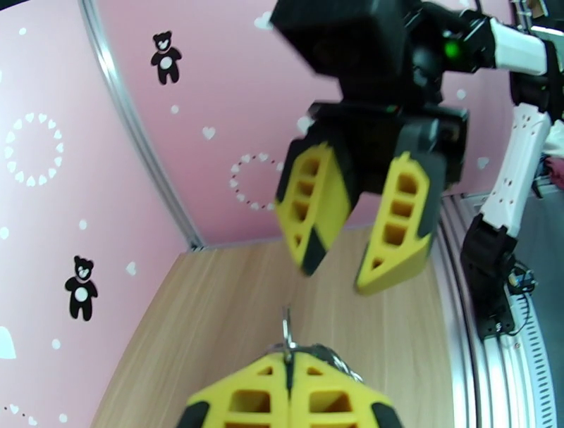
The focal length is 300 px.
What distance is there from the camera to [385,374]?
378mm

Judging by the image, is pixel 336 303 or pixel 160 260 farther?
pixel 160 260

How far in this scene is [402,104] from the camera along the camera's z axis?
152 millimetres

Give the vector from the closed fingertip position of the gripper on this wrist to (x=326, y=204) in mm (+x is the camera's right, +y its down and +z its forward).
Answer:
(16, -56, 58)

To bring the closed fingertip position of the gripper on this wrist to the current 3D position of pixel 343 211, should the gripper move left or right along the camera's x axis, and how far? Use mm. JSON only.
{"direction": "right", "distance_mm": 28}

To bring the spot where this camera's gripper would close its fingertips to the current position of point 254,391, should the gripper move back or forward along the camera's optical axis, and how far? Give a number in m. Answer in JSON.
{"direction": "back", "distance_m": 0.021}

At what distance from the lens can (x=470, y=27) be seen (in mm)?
168

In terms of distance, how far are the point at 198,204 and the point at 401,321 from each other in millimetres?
651

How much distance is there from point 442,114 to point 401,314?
1.315 feet

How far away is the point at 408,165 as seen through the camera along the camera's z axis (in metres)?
0.13

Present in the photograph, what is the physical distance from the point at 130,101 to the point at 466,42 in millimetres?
810

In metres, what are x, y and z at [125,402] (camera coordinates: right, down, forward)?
(-0.350, 0.386, 0.454)

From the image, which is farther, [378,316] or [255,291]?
[255,291]

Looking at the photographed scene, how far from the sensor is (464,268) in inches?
18.07

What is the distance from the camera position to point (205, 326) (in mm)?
586

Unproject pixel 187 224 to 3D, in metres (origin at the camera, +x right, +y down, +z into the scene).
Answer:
(-0.321, 0.013, 0.892)

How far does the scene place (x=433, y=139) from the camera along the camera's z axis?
128mm

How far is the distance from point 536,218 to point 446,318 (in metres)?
0.36

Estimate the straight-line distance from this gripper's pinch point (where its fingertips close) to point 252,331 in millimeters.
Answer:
486

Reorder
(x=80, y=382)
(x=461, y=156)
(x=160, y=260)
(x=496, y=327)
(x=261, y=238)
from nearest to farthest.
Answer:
(x=461, y=156), (x=496, y=327), (x=80, y=382), (x=160, y=260), (x=261, y=238)

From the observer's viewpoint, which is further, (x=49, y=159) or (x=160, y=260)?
(x=160, y=260)

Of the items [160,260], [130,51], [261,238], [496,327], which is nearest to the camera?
[496,327]

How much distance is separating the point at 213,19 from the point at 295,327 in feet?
2.23

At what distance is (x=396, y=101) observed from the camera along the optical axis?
152 mm

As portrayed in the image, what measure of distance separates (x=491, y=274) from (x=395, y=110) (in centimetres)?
35.3

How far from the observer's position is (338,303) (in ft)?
1.74

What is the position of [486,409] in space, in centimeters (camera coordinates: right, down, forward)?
(27.0, 26.0, 26.3)
